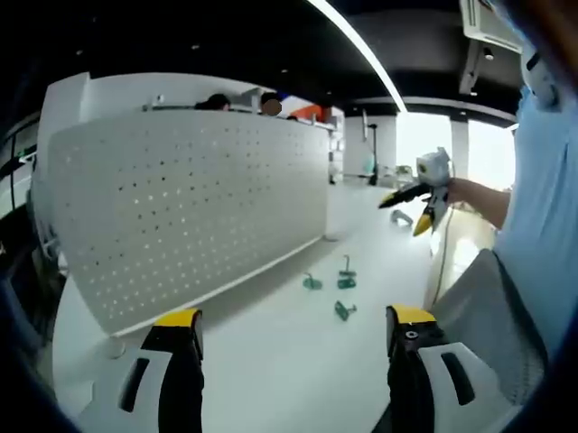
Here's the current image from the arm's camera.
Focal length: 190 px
Q: What distance is the point at (164, 116) from the camera at? Answer in a sentence.
A: The camera is 0.23 m from the point at (164, 116).
Q: What's the camera's distance to the point at (233, 350)? Tell me briefly.
A: Somewhere near 0.24 m.
Q: Verify: the point at (345, 71) has smaller depth from the camera than the point at (221, 316). Return a boolean.
A: False
Q: If you measured straight from the point at (376, 106) to the point at (207, 196) with a ruler, what would you get? Answer in a sentence.
A: That's roughly 5.37 m.
Q: What's the camera's distance to the point at (238, 132)? Tell me briefly.
A: 0.35 m or so.
Q: camera to the point at (207, 196) distance pls
Answer in a sentence.
A: I'd estimate 0.33 m.
